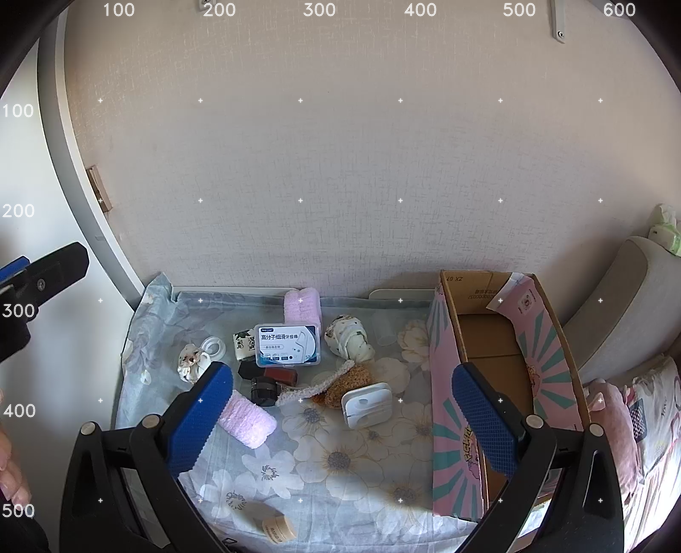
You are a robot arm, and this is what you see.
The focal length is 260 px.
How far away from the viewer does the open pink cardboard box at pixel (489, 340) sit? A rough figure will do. About 35 cm.
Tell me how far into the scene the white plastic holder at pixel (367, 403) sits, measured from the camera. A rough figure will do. About 26 cm.
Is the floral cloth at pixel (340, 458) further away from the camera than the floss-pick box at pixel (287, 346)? No.
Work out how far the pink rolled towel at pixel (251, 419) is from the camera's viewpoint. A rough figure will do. About 26 cm.
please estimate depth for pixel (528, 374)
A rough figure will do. About 30 cm.
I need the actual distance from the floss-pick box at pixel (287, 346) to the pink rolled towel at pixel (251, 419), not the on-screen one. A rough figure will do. About 10 cm.
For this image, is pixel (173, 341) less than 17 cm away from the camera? No.
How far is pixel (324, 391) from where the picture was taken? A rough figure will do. About 29 cm.
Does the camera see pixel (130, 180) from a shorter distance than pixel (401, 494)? No.
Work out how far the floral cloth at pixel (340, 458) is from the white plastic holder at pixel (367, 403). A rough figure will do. About 8 cm.
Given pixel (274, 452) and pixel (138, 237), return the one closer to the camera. Pixel (274, 452).
